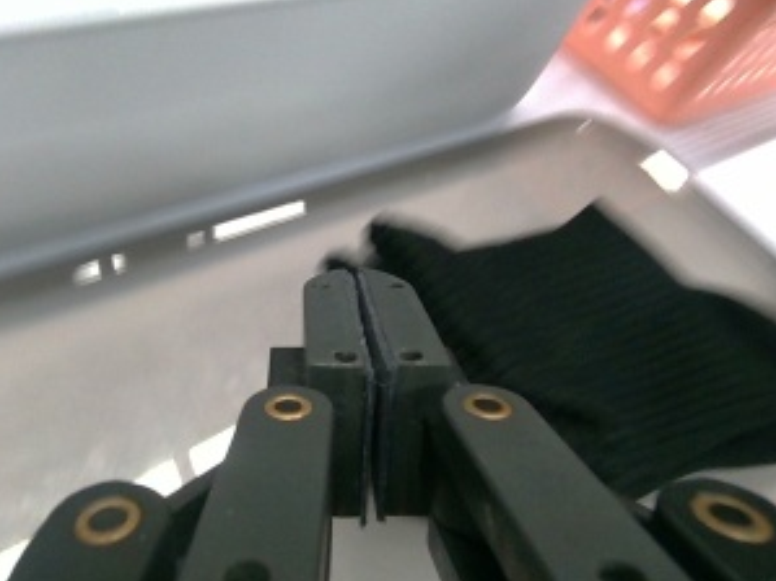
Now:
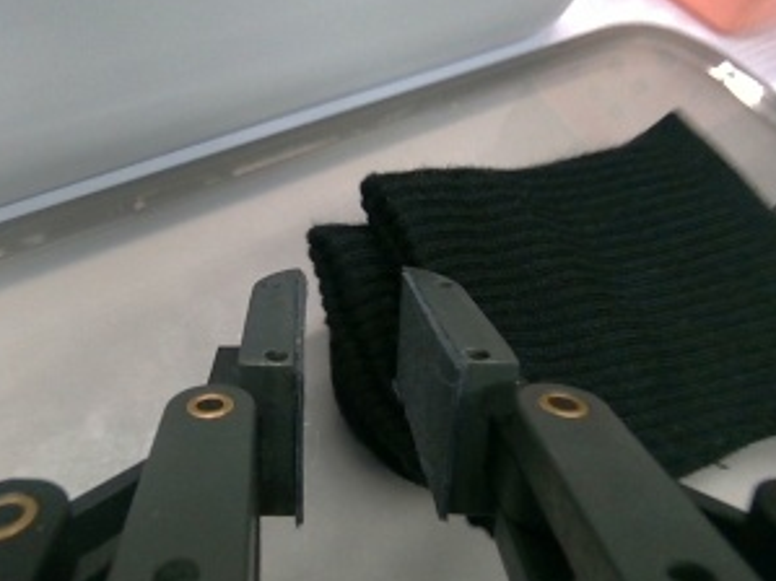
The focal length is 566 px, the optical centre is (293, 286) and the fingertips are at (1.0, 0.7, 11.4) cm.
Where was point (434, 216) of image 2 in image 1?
[407, 267]
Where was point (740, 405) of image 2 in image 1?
[657, 443]
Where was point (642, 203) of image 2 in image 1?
[573, 271]
